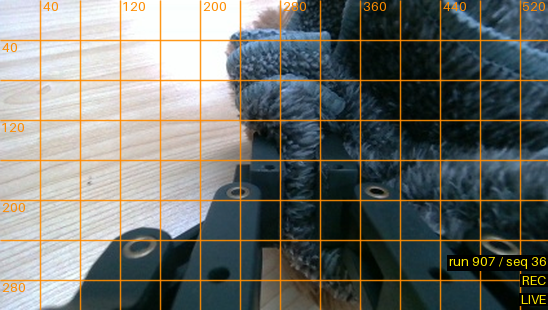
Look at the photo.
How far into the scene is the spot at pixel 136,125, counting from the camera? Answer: Maybe 19.5 centimeters.
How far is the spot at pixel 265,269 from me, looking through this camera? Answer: The spot at pixel 265,269 sits about 15.4 centimeters away.
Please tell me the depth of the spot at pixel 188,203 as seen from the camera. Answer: The spot at pixel 188,203 sits about 16.9 centimeters away.
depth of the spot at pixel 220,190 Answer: Estimated at 7.8 centimeters.
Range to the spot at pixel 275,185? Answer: Maybe 8.5 centimeters.
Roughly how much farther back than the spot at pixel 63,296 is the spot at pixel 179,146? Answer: By about 5.5 centimeters.
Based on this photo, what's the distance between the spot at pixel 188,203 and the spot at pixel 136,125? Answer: Best guess: 7.1 centimeters.
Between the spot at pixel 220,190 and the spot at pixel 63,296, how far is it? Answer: 12.0 centimeters
